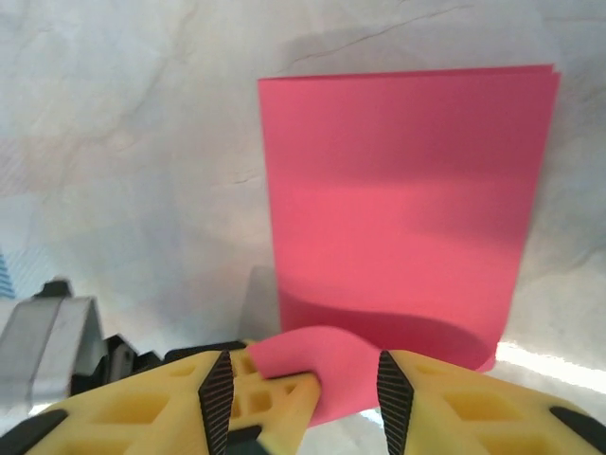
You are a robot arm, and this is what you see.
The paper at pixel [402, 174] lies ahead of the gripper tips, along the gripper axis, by 0.053 m.
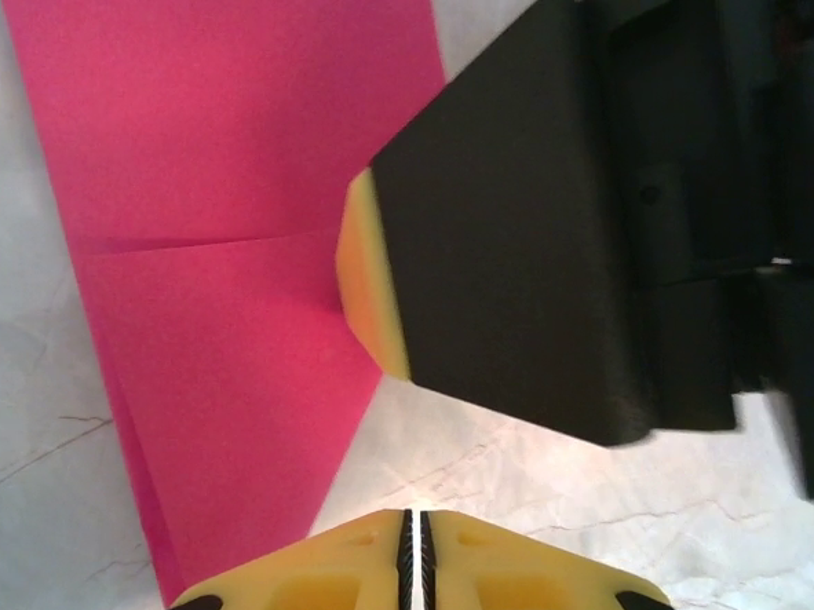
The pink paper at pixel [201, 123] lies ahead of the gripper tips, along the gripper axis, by 0.052 m.
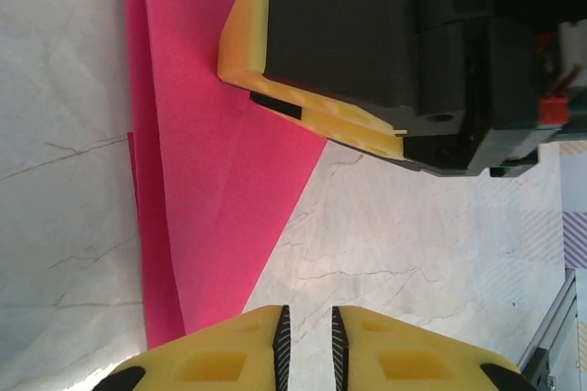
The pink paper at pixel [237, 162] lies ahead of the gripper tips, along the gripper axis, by 0.058 m.
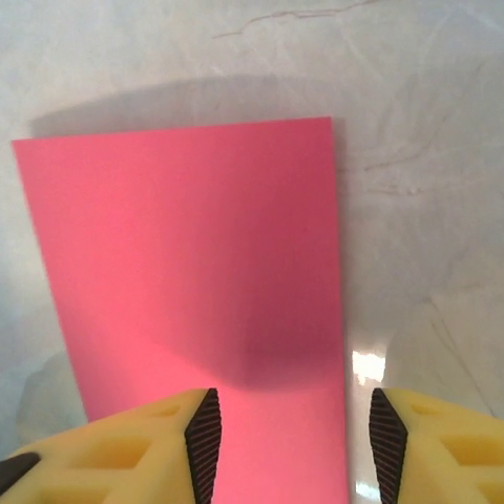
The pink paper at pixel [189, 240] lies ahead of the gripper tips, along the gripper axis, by 0.029 m.
